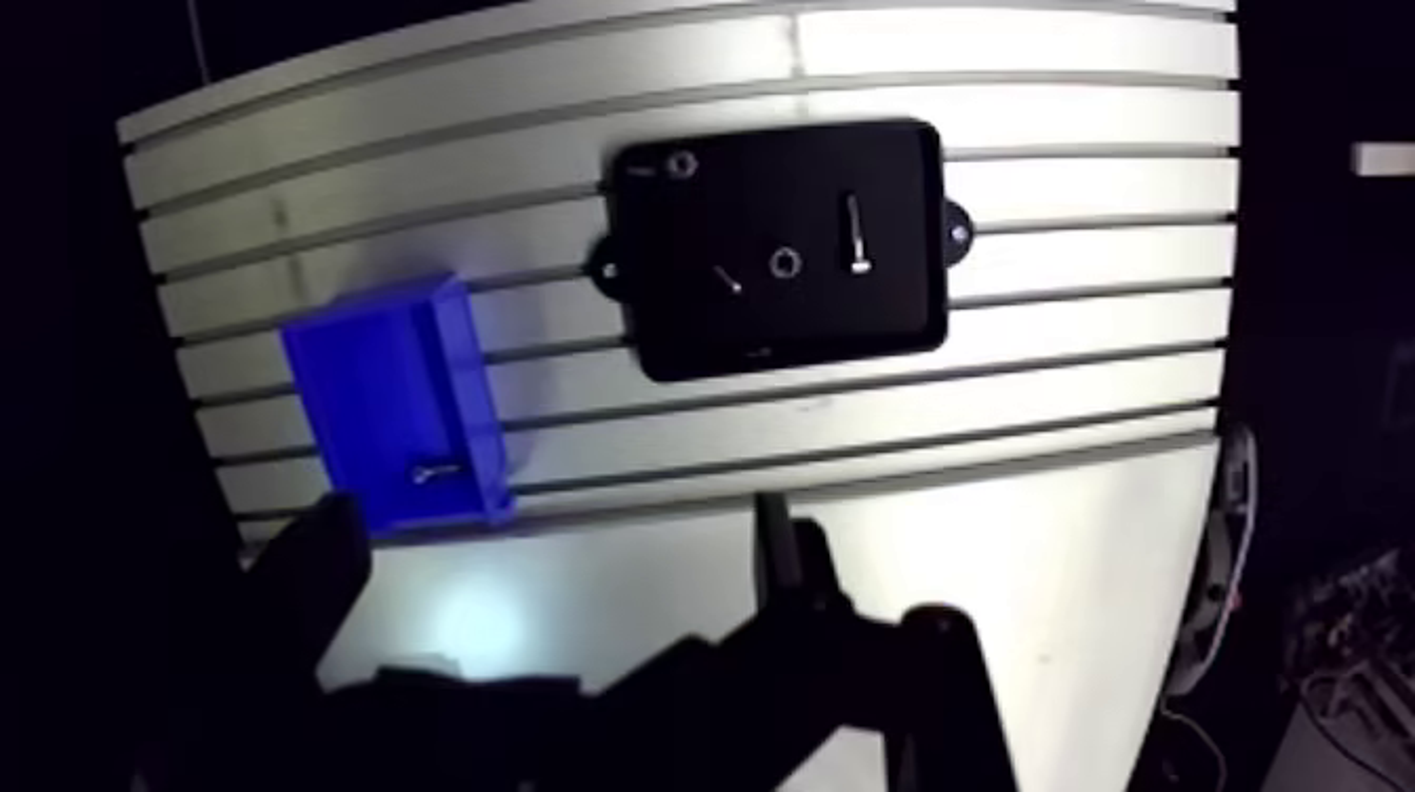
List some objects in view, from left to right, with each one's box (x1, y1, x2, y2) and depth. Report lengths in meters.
blue plastic bin: [282, 276, 514, 533], 0.521 m
small metal screw: [665, 150, 699, 181], 0.468 m
small metal screw: [769, 246, 804, 280], 0.492 m

